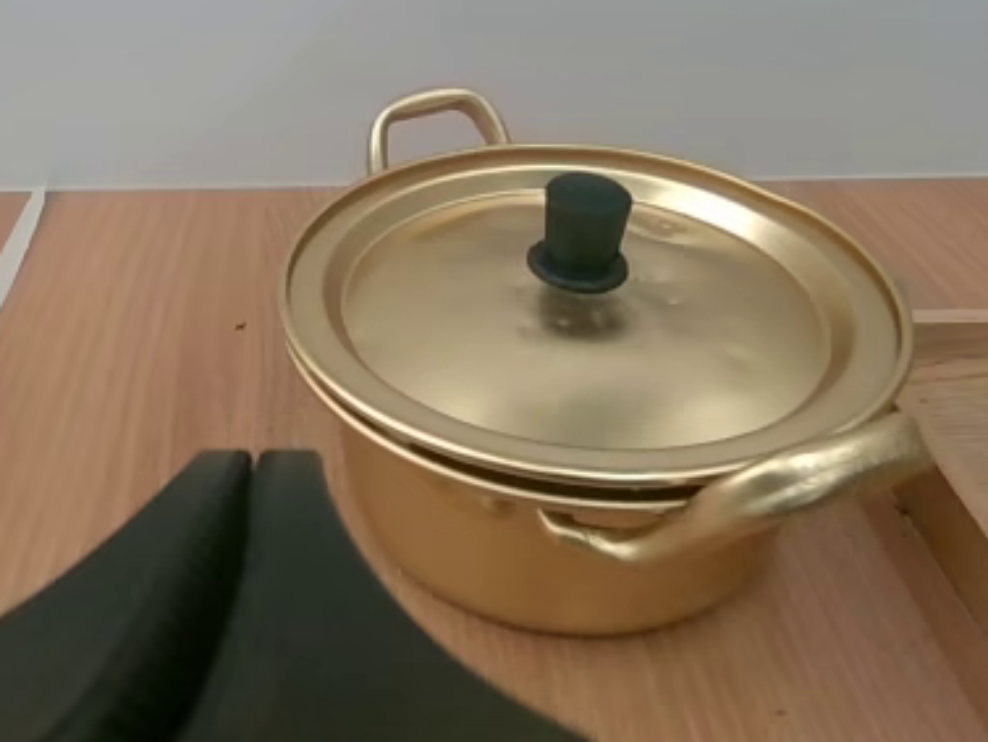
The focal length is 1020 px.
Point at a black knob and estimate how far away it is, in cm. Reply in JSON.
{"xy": [577, 258], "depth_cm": 27.2}
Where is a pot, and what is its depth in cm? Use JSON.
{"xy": [596, 363], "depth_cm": 25.2}
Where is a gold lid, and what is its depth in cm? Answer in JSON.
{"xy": [753, 336], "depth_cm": 26.4}
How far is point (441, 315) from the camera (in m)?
0.27
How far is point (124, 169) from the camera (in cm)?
48.8
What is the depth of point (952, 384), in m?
0.34
